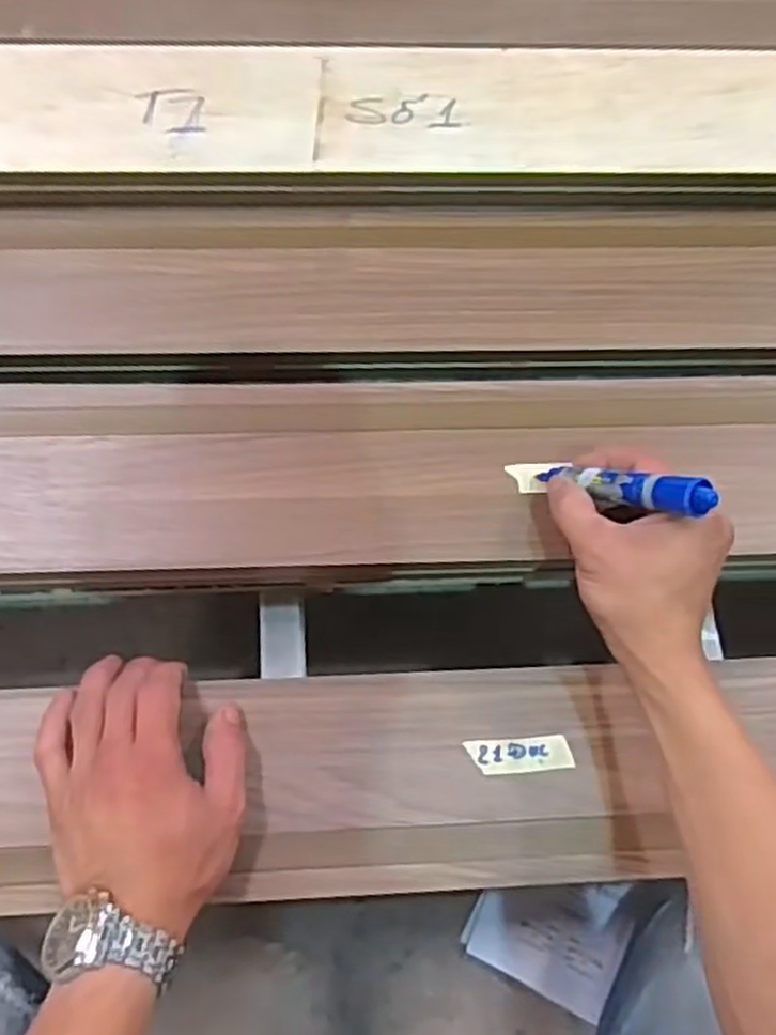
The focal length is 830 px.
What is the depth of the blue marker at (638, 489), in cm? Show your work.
Edges: (538, 481), (719, 496)
Actual span parallel to the image plane: about 10.3 cm
Span in pixels = sqrt((719 - 538)^2 + (496 - 481)^2) = 182 px
Depth = focal length * actual span / span in pixels = 830 * 10.3 / 182 = 47.0 cm
